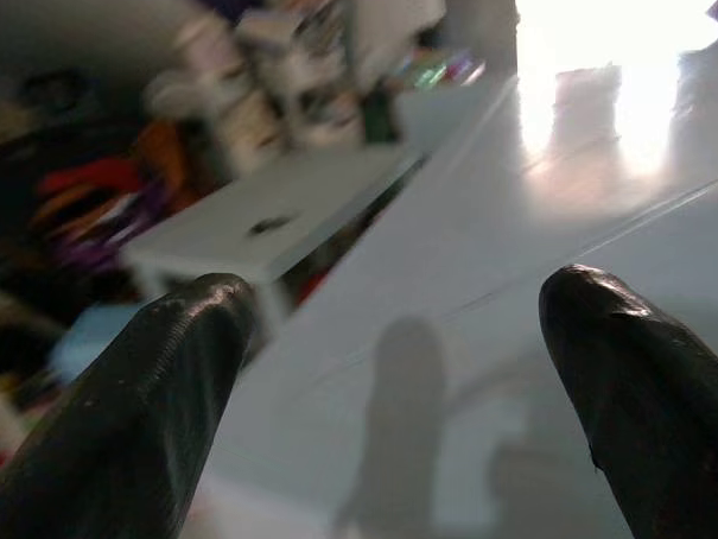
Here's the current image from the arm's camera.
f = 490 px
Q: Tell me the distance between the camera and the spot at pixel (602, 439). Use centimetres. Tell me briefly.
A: Maybe 7.9 cm.
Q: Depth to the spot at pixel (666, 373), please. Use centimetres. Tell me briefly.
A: About 6.4 cm.
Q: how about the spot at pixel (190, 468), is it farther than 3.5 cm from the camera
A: Yes
